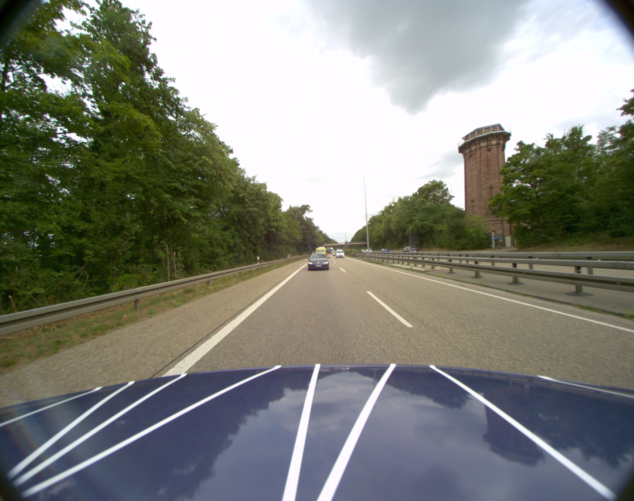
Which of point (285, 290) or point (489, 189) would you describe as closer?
point (285, 290)

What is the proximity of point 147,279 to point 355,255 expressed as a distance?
4221cm

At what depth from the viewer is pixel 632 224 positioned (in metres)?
18.0

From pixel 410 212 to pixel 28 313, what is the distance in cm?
6028

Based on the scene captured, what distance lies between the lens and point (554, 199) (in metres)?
22.1

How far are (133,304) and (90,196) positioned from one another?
5.63 m

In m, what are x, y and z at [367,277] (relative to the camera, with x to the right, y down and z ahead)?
(2.99, 1.50, 13.55)

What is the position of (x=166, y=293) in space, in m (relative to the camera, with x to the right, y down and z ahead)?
(-4.89, 1.29, 7.16)

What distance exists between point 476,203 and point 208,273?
50.5 meters

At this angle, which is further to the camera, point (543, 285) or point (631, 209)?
point (631, 209)

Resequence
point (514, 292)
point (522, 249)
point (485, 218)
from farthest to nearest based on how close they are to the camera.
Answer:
point (485, 218) → point (522, 249) → point (514, 292)

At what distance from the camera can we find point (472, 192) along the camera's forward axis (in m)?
45.9

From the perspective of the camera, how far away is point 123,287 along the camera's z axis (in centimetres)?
922

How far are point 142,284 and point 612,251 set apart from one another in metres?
32.2

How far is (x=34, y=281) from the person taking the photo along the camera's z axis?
244 inches

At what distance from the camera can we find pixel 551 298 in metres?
6.63

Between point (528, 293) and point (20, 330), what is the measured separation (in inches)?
491

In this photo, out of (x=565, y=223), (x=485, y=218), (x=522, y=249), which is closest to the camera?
(x=565, y=223)

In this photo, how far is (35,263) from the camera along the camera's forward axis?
23.2 feet

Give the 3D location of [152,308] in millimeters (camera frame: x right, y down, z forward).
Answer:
(-5048, 1699, 6804)

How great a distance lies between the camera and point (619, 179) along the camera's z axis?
606 inches

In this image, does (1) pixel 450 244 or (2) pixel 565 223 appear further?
(1) pixel 450 244

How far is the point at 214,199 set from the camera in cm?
1313
